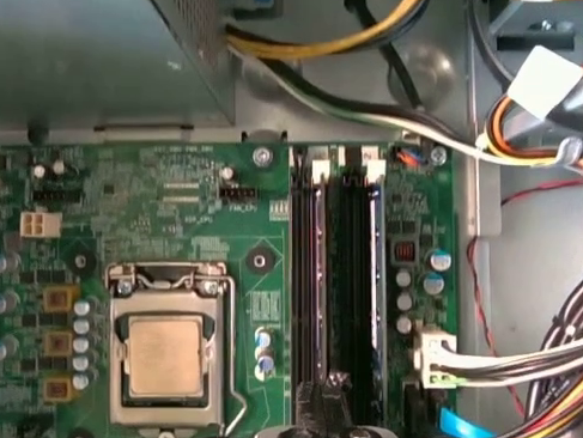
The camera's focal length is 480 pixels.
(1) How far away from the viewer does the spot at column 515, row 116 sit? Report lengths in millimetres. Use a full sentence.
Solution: The spot at column 515, row 116 appears at a camera distance of 168 millimetres.
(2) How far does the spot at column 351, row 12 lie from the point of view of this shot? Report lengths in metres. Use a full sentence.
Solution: The spot at column 351, row 12 has a depth from the camera of 0.212 metres.
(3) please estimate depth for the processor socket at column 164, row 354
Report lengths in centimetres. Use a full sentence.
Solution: Relative to the camera, the processor socket at column 164, row 354 sits at a depth of 19.2 centimetres.
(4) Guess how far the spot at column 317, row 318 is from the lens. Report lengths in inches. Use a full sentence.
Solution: The spot at column 317, row 318 sits 7.4 inches from the camera.
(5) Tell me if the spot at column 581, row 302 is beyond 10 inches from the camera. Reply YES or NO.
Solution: NO.
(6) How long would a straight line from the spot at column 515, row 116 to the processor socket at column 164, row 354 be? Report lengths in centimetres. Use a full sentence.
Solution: distance from the spot at column 515, row 116 to the processor socket at column 164, row 354 is roughly 16.2 centimetres
